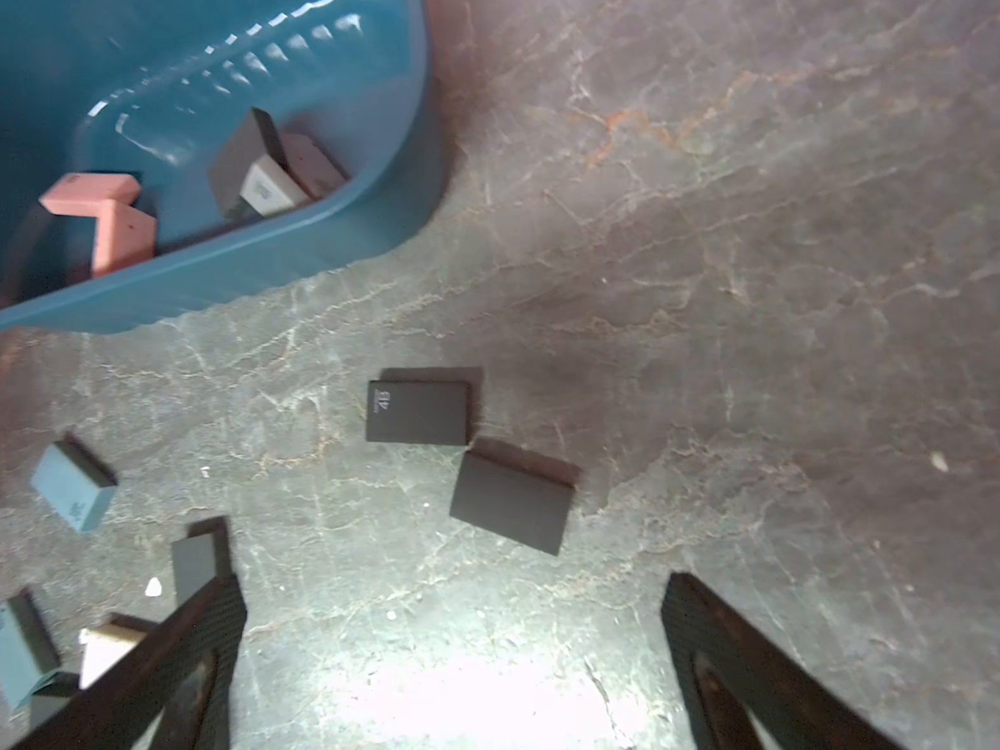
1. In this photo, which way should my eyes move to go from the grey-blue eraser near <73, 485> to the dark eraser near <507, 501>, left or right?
right
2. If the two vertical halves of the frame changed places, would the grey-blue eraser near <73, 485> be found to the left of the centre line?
no
